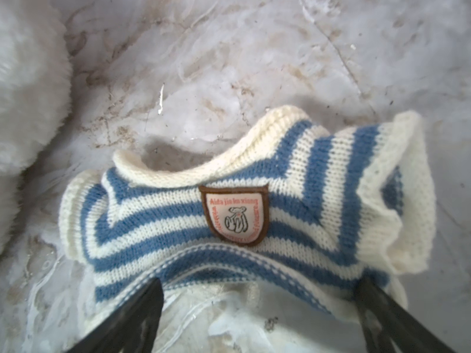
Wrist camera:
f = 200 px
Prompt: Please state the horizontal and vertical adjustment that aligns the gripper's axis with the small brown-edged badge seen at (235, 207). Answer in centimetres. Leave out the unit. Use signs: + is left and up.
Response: +1.0, +3.2

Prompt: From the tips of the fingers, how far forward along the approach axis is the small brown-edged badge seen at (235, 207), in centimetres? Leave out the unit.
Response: 1.5

